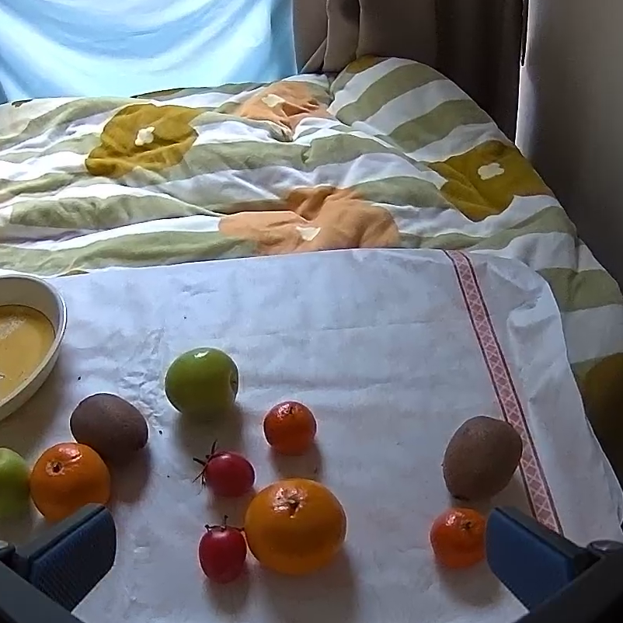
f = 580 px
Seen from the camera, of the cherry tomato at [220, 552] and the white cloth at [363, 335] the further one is the white cloth.
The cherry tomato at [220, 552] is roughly 0.030 m across.
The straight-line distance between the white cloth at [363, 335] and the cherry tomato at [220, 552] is 0.235 m.
